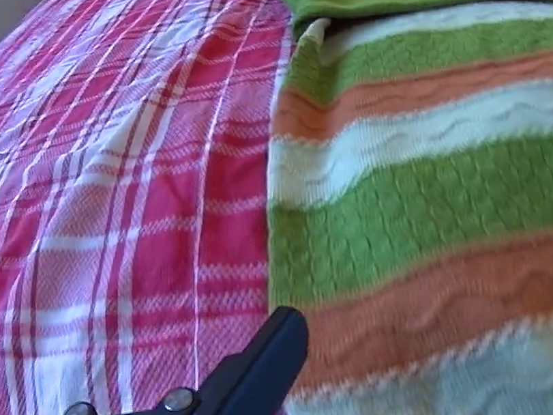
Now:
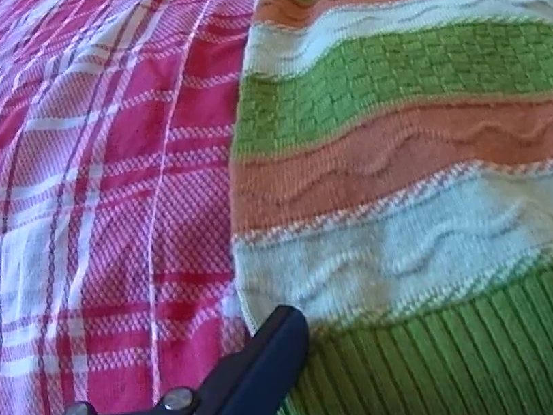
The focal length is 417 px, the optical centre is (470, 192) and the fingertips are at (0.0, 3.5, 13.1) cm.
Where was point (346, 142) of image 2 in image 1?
[389, 295]
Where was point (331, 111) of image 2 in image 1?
[369, 257]
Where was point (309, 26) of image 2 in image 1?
[331, 139]
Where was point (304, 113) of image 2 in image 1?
[340, 254]
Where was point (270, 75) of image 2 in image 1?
[297, 204]
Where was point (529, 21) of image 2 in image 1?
out of view
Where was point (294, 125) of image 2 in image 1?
[331, 269]
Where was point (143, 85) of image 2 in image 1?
[162, 208]
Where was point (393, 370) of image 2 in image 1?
out of view
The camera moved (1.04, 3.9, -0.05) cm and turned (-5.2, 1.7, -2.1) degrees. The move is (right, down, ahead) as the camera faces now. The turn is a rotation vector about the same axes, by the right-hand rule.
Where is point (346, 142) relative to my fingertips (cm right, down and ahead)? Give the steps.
Match in image 1: (389, 295)
Lens distortion: small
Without the rotation = (389, 295) rotated by (5.2, -1.7, 2.1) degrees = (375, 253)
Disparity in y = 253 - 142 = 111 px
Pixels from centre = 253 - 192 = 61 px
Depth = (focal length × move down - pixels from centre × move ahead) / disparity = (417 × 3.9 - 61 × (-0.05)) / 111 = (1626.3 - (-3.05)) / 111 = 1629.35 / 111 = 14.7 cm
Right of the camera ≈ -4.6 cm
Down from the camera ≈ -1.8 cm
Offset = (right, down, depth) - fingertips = (-4.6, -1.8, 14.7) - (0.0, 3.5, 13.1) = (-4.6, -5.3, 1.6) cm
Between the fingers? no
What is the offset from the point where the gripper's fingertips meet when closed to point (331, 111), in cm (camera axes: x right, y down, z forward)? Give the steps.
Match in image 1: (369, 257)
Lens distortion: small
Without the rotation = (369, 257) rotated by (5.2, -1.7, 2.1) degrees = (355, 215)
Disparity in y = 215 - 111 = 104 px
Pixels from centre = 215 - 192 = 23 px
Depth = (focal length × move down - pixels from centre × move ahead) / disparity = (417 × 3.9 - 23 × (-0.05)) / 104 = (1626.3 - (-1.15)) / 104 = 1627.45 / 104 = 15.6 cm
Right of the camera ≈ -5.6 cm
Down from the camera ≈ -3.2 cm
Offset = (right, down, depth) - fingertips = (-5.6, -3.2, 15.6) - (0.0, 3.5, 13.1) = (-5.6, -6.7, 2.5) cm
Between the fingers? no
